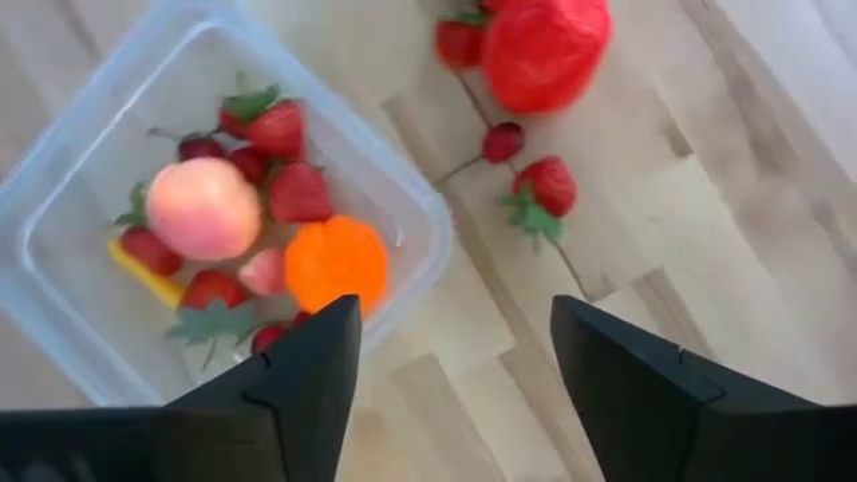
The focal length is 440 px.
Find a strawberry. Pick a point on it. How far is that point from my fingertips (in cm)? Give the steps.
Where the fingertips would meet: at (469, 313), depth ≈ 10.9 cm
Strawberry: at (299, 196), depth ≈ 22.0 cm
Ahead = object depth - fingertip depth = 22.0 - 10.9 = 11.1 cm
Right of the fingertips ≈ -7.5 cm
Down from the fingertips ≈ -4.0 cm
Distance = √(ahead² + right² + down²) = √(11.1² + (-7.5)² + (-4.0)²) = 14.0 cm
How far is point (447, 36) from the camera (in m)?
0.225
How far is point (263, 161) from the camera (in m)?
0.233
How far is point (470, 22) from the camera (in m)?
0.223
